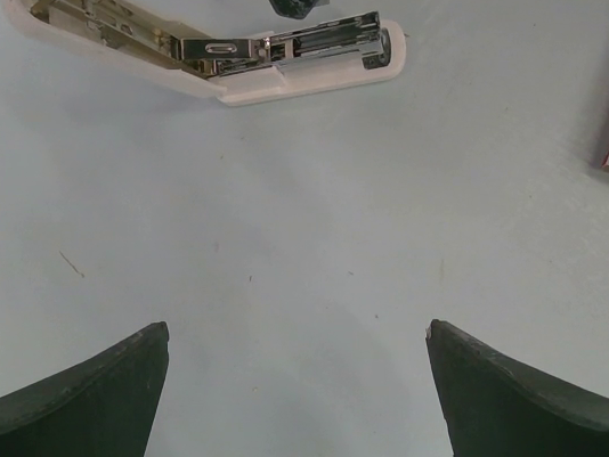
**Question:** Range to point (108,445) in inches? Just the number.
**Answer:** 3.9

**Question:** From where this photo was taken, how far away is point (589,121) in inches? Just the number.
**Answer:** 8.1

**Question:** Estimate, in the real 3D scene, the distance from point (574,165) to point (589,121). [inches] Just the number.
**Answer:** 0.8

